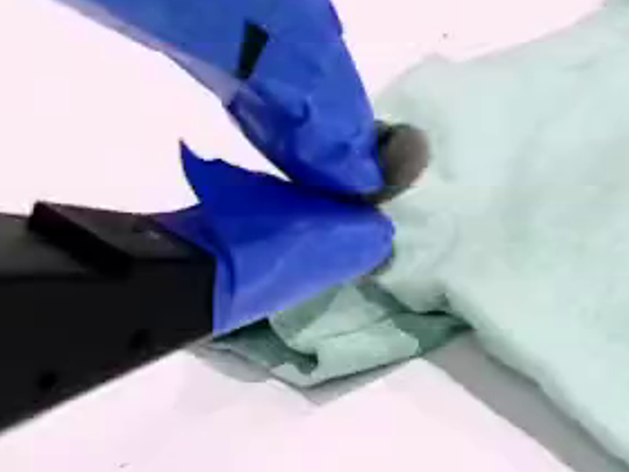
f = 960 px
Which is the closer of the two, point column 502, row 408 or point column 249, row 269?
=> Point column 249, row 269
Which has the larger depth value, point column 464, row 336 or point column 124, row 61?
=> Point column 124, row 61
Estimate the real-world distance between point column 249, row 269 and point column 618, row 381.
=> 6.9 cm
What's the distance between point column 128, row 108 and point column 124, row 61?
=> 6.1 cm
